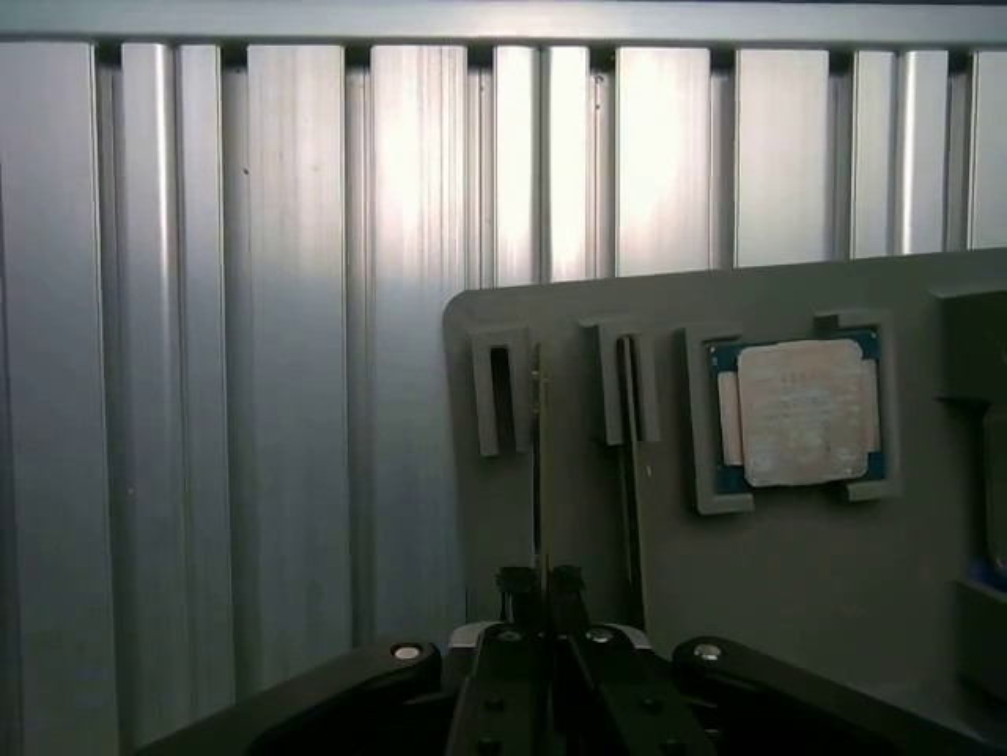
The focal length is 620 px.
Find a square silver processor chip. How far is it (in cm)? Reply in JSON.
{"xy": [806, 437], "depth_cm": 18.5}
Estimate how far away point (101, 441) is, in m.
0.201
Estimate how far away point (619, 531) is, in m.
0.196
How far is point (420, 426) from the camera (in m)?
0.202
